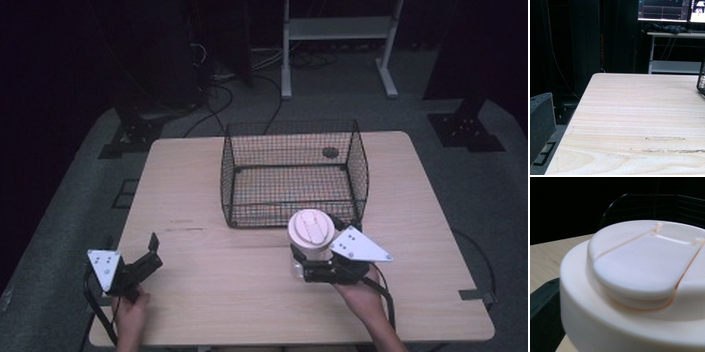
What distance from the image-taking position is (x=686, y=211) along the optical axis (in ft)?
5.112

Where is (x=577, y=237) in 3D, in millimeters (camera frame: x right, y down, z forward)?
(-118, -80, 573)

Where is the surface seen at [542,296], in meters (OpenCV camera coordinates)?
(-0.030, 0.013, 0.076)

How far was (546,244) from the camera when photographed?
50.7cm

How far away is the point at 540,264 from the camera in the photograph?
0.413 metres

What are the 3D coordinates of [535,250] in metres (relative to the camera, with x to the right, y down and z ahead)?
(-0.197, -0.033, 0.471)

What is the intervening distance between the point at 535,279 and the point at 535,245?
0.551 ft

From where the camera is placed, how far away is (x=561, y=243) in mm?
523

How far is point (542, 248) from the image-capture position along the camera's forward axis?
484mm

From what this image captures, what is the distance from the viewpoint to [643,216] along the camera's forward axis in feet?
5.411

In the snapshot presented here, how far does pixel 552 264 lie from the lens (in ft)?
1.368

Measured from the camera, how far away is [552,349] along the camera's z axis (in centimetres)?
7.8

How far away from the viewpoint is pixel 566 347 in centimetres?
23.1
